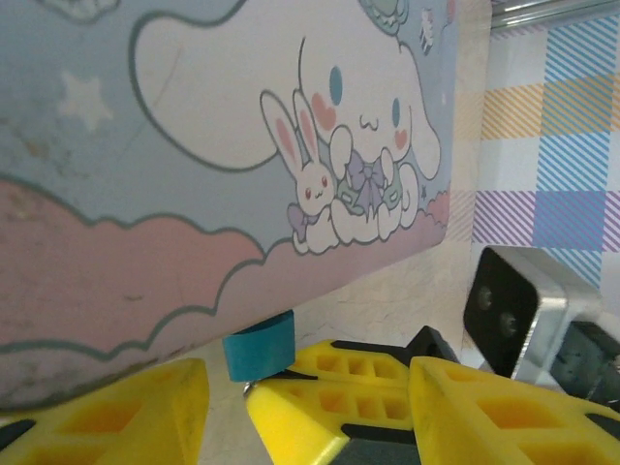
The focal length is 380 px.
Relative to where the hand is now, is the white long-eared cartoon character seen at (352, 63) left or right?
=> Right
For alignment with the white long-eared cartoon character seen at (352, 63), how much vertical motion in the tool frame does the gripper need in metres?
=> 0.069m up
Ignoring left-right and up-down, how far ahead of the fingers along the gripper's axis is the white long-eared cartoon character seen at (352, 63) in metres?
=> Around 0.031m
